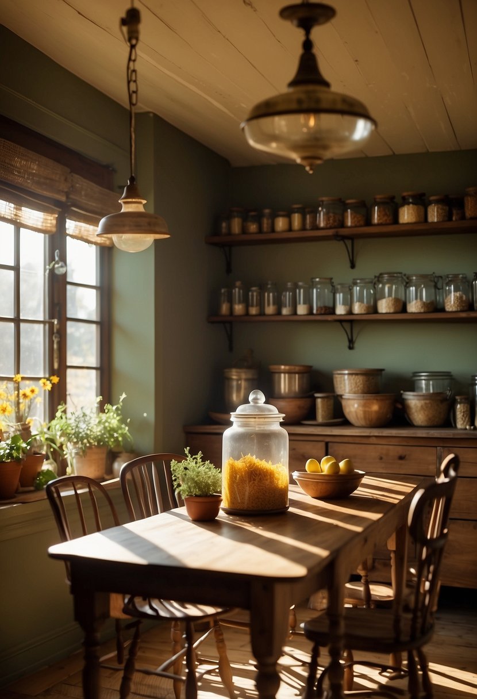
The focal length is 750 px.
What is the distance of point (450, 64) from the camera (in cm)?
333

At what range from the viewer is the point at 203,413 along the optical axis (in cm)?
464

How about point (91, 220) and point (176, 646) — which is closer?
point (176, 646)

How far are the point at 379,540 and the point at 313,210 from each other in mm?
2581

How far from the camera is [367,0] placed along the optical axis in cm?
272

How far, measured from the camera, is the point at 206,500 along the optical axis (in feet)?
8.02

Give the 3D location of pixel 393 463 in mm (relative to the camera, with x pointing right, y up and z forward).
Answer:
(843, -621, 4070)

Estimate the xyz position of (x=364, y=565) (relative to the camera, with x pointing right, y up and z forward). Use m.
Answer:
(0.54, -0.93, 3.21)

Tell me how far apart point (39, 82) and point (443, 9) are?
5.81 feet

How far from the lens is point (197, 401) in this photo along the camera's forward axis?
4.59 meters

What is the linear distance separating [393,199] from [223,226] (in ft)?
3.53

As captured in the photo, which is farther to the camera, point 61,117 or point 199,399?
point 199,399

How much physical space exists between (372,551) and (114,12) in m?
2.22

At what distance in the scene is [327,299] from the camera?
4605mm

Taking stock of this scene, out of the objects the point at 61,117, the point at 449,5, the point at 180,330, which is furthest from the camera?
the point at 180,330

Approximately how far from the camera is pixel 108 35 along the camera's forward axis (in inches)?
122

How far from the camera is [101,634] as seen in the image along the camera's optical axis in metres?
3.50

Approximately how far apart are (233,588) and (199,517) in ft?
1.95

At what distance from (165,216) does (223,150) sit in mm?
857

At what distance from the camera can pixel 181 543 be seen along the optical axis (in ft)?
7.06

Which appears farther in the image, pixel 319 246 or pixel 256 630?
pixel 319 246

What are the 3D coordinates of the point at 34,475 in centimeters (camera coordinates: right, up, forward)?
(-90, -56, 331)

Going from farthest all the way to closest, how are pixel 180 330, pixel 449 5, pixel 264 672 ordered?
pixel 180 330
pixel 449 5
pixel 264 672
